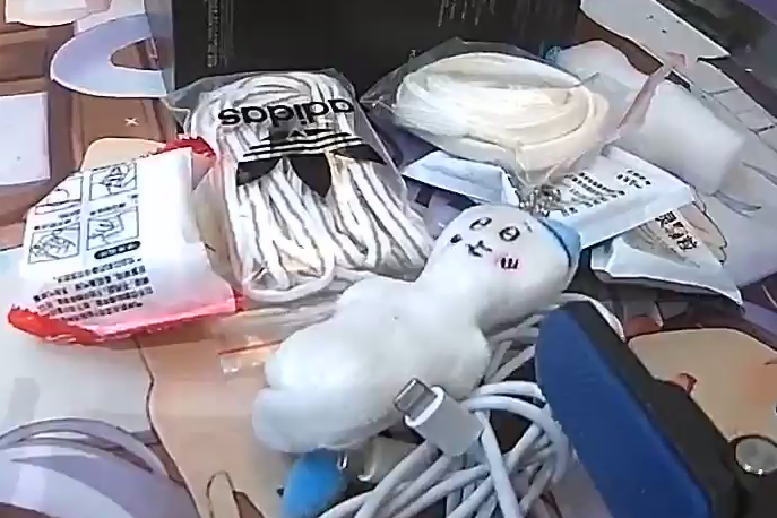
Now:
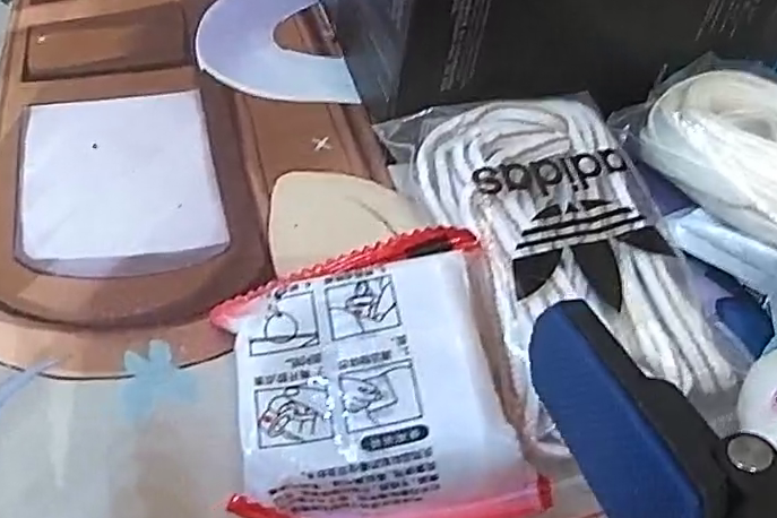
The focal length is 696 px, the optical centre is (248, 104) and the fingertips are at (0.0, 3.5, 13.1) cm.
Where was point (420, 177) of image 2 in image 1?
[191, 129]
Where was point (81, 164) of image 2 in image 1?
out of view
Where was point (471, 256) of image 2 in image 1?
[202, 157]
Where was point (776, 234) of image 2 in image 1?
[495, 154]
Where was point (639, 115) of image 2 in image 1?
[391, 89]
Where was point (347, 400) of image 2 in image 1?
[91, 232]
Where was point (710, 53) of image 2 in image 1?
[457, 38]
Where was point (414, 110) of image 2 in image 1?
[188, 82]
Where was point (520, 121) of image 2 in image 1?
[270, 85]
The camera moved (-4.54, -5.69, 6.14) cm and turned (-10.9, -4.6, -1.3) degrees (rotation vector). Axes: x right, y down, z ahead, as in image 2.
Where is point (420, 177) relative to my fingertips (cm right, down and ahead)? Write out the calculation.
In image 1: (191, 129)
Lens distortion: small
Without the rotation = (191, 129) rotated by (10.9, 4.6, 1.3) degrees = (248, -5)
Shift in y = -5 - 177 = -182 px
Pixels from centre = -5 - 104 = -109 px
Depth = (focal length * move down - pixels from centre * move ahead) / shift = (696 * (-5.69) - (-109) * 6.14) / (-182) = (-3960.24 - (-669.26)) / (-182) = -3290.98 / (-182) = 18.1 cm
Right of the camera = (x - centre x) * depth / focal length = (420 - 248) * 18.1 / 696 = 4.5 cm
Down from the camera = (y - centre y) * depth / focal length = (177 - 104) * 18.1 / 696 = 1.9 cm
Offset = (right, down, depth) - fingertips = (4.5, 1.9, 18.1) - (0.0, 3.5, 13.1) = (4.5, -1.6, 5.0) cm
Would closing now pinch that exact spot? no
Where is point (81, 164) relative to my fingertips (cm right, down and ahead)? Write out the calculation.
In image 1: out of view, so can't triangulate
Estimated depth: about 20.1 cm
Right of the camera = (x - centre x) * depth / focal length = (81 - 248) * 20.1 / 696 = -4.8 cm
Down from the camera = (y - centre y) * depth / focal length = (164 - 104) * 20.1 / 696 = 1.7 cm
Offset = (right, down, depth) - fingertips = (-4.8, 1.7, 20.1) - (0.0, 3.5, 13.1) = (-4.8, -1.8, 7.0) cm
Would closing now pinch that exact spot? no
